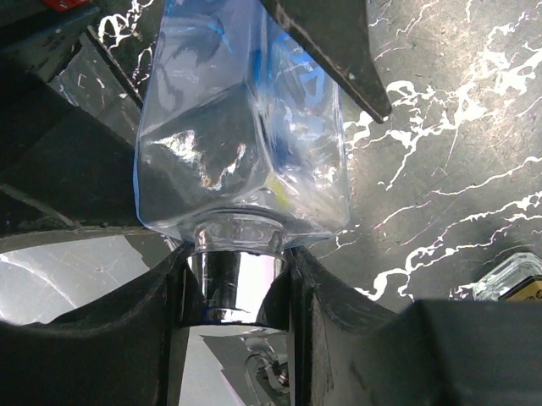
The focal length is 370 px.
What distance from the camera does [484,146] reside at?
0.292m

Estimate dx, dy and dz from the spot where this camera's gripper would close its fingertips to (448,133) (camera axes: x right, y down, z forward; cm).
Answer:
(15.3, -7.5, 14.8)

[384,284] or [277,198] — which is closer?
[277,198]

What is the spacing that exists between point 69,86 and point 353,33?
39.4 cm

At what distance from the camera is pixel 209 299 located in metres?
0.107

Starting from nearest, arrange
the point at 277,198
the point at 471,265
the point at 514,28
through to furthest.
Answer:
the point at 277,198, the point at 514,28, the point at 471,265

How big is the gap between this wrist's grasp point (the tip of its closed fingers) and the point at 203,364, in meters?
0.388

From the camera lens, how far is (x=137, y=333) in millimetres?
67

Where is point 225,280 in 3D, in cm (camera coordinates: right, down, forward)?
(-1.3, 2.3, 10.8)

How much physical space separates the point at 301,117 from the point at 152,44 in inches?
10.92

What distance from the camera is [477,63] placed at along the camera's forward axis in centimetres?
27.4

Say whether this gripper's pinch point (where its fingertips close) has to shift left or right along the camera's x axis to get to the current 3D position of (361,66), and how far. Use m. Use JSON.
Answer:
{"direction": "right", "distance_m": 0.034}

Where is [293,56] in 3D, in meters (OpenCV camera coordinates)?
(0.007, -0.050, 0.124)

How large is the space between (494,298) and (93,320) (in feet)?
1.162

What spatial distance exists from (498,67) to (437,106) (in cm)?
4.7

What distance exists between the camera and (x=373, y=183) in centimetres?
32.8

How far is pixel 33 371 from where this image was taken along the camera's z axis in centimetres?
4.0

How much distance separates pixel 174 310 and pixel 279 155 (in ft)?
0.176

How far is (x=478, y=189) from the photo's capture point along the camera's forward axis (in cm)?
30.5

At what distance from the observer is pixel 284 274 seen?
4.61 inches

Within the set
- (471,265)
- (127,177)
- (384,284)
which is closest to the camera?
(127,177)

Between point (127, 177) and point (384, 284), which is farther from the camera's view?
point (384, 284)

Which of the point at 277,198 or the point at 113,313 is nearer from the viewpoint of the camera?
the point at 113,313

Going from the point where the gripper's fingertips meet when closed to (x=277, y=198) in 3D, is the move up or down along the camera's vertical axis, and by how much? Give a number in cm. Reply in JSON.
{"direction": "up", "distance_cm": 2.1}

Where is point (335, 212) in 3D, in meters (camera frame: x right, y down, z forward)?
(0.022, 0.003, 0.127)

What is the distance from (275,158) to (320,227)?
3.0 centimetres

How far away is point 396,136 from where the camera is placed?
0.308 meters
